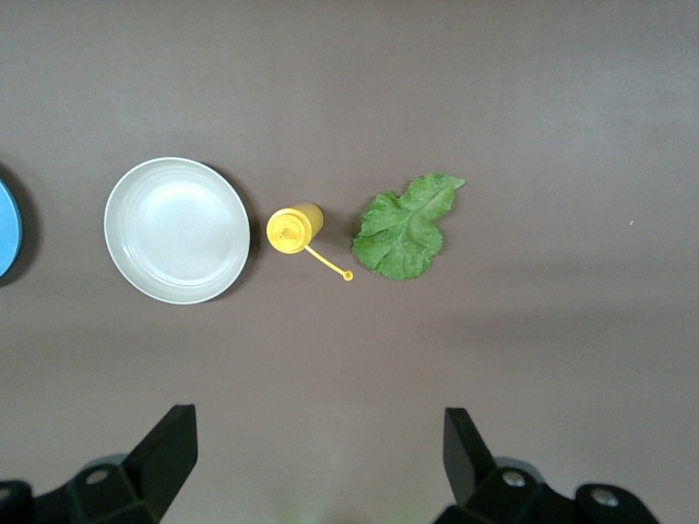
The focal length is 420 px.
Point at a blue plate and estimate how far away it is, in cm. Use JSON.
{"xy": [11, 223], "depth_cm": 57.8}
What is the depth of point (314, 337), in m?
0.617
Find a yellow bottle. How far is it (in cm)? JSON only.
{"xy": [292, 226], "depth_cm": 43.7}
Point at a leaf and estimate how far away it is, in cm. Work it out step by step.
Location: (399, 239)
Opposite edges: (385, 276), (421, 177)
Size in the image = √((421 - 385)² + (276 - 177)²) = 105 px
Real size ≈ 14.4 cm
Distance = focal length · real size / size in the image = 420 · 14.4 / 105 = 57.6 cm
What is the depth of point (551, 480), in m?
0.654
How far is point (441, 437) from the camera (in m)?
0.644
